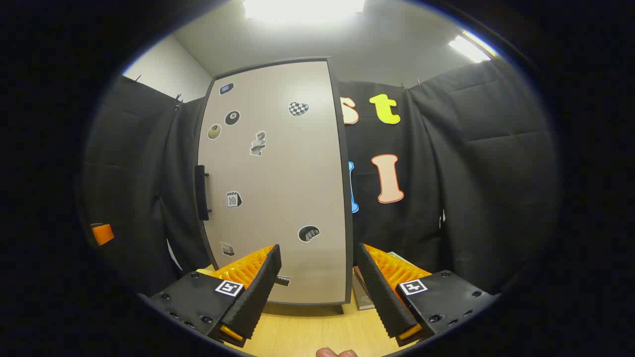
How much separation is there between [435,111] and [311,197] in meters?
0.942

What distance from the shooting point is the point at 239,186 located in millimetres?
326

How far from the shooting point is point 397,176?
0.949 m

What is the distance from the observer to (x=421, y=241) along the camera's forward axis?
72.1 centimetres

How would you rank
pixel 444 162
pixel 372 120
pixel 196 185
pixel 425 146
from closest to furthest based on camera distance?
pixel 196 185 → pixel 444 162 → pixel 425 146 → pixel 372 120

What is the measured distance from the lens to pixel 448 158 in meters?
0.616

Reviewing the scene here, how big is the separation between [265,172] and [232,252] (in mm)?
250

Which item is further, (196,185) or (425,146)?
(425,146)

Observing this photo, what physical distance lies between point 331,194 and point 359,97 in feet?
3.537

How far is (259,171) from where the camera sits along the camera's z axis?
32.5 cm

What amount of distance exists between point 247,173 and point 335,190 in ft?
0.637

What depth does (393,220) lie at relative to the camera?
93.1cm

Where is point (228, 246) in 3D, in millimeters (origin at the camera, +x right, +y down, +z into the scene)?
(-227, 183, 325)

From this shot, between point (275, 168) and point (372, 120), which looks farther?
point (372, 120)

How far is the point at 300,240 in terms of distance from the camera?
32.6cm

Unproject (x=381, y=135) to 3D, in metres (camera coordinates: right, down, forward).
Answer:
(0.441, -0.372, 1.006)

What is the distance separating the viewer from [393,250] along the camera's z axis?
0.893 m

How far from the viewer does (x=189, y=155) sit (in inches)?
31.64

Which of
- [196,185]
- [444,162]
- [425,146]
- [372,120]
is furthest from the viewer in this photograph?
[372,120]

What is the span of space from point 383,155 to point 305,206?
32.74 inches

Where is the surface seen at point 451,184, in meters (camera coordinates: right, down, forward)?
(0.682, 0.010, 0.601)

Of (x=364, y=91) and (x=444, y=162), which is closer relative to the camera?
(x=444, y=162)

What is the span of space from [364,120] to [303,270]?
1.072 meters
